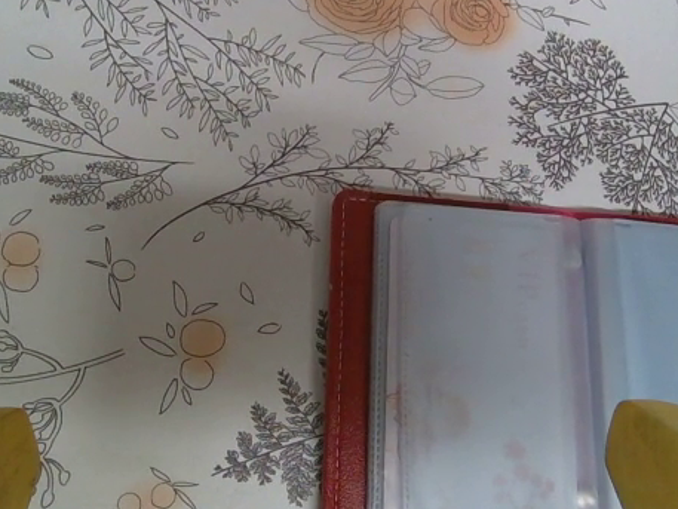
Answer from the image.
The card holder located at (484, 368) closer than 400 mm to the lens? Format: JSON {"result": true}
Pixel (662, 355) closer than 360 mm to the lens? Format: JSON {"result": true}
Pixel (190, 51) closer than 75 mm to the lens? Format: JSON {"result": false}
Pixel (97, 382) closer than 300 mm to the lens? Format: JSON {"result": true}
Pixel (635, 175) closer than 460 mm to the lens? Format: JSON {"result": true}
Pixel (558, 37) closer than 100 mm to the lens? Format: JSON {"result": false}
